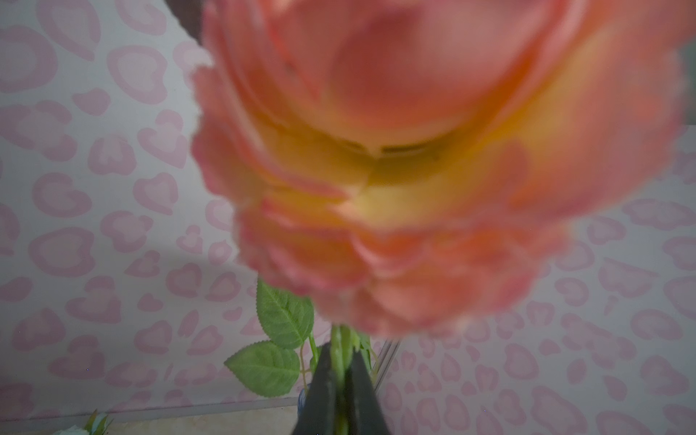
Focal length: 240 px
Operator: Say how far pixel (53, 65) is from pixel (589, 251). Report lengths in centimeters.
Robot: 98.0 centimeters or so.
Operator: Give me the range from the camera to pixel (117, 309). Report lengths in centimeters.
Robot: Looks like 40.2 centimeters.
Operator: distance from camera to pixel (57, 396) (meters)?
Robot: Somewhere near 0.388 meters.
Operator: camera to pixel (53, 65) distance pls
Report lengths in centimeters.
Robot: Looks like 30.5 centimeters.
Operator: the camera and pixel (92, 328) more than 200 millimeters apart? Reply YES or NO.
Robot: YES.
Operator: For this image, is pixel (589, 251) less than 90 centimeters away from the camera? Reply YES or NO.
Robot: YES.
